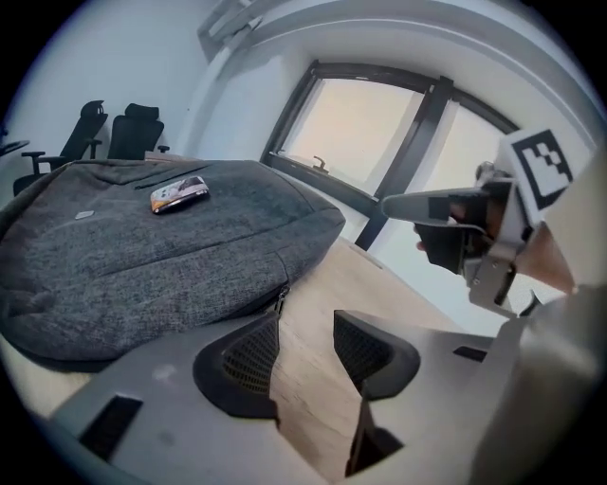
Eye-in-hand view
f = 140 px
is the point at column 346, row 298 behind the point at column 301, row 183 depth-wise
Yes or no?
No
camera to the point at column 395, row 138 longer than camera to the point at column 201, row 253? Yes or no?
Yes
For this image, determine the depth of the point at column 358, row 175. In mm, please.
Close to 735 mm.
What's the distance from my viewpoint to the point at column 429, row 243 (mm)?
It's roughly 135 mm from the lens.
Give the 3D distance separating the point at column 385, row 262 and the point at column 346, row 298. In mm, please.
approx 561 mm
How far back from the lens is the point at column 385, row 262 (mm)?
The camera is 656 mm from the point at column 385, row 262.
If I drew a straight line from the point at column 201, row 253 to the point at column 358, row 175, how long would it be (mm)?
I get 835 mm.
